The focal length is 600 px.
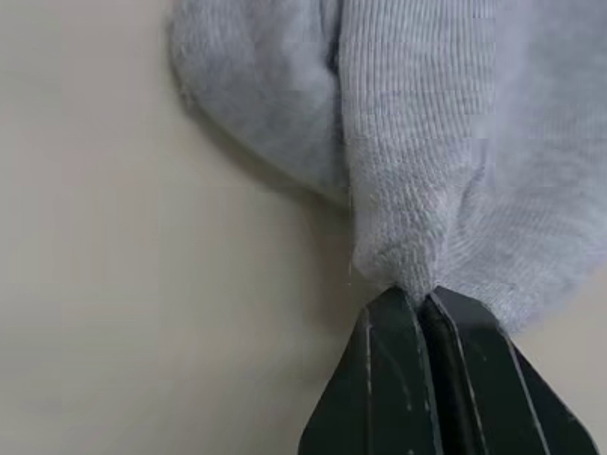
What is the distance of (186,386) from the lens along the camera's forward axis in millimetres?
99

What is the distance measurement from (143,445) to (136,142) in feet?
0.164

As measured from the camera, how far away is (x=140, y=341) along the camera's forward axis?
0.326ft

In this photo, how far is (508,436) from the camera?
59 mm

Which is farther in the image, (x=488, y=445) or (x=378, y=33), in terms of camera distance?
(x=378, y=33)

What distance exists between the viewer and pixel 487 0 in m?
0.115

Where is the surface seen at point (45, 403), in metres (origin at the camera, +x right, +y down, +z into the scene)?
(-0.040, 0.028, 0.094)

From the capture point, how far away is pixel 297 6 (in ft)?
0.331

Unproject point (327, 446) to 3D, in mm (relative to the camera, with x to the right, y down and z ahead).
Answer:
(3, 23, 61)

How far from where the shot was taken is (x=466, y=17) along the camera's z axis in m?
0.109

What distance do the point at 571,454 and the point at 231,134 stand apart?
0.071 m

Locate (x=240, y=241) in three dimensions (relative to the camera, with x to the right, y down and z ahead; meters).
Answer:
(-0.011, 0.003, 0.102)

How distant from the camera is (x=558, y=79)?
0.408 ft

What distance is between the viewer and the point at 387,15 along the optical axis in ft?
0.335

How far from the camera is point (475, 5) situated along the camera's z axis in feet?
0.367

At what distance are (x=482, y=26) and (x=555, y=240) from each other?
4.3 cm

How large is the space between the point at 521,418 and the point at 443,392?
0.010 metres

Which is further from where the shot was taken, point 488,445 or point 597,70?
point 597,70

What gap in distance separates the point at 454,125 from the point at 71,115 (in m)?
0.064
